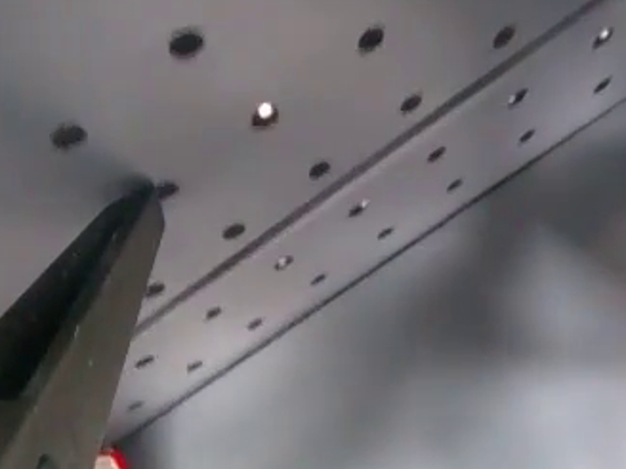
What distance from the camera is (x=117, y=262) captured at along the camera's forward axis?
0.343 ft

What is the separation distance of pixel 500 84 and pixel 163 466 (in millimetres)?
160

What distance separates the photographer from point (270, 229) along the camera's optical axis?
0.498 feet

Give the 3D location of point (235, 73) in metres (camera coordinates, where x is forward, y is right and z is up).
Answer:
(0.107, -0.013, 0.027)

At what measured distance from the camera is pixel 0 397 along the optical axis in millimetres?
82

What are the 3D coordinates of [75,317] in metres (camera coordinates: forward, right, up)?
(0.091, -0.034, -0.012)

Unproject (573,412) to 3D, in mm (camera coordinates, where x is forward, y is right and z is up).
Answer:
(162, 70, -48)

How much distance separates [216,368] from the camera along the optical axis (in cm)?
20.4

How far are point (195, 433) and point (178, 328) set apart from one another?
5.4cm

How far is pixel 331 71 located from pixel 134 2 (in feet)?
0.129

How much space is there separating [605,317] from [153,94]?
130 millimetres

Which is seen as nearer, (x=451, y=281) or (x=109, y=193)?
(x=109, y=193)

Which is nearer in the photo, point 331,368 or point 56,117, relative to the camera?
point 56,117

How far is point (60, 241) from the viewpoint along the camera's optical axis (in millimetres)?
123

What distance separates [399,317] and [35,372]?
0.405 ft

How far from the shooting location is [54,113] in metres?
0.099

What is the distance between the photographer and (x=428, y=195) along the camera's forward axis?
0.171 meters

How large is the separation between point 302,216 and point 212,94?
0.050 meters

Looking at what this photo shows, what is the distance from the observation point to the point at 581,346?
0.165 m

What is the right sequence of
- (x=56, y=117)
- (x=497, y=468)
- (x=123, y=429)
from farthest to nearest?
(x=123, y=429), (x=497, y=468), (x=56, y=117)

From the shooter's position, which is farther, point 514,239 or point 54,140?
point 514,239

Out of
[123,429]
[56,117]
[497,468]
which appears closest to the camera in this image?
[56,117]

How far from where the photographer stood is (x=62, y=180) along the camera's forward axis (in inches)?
4.34
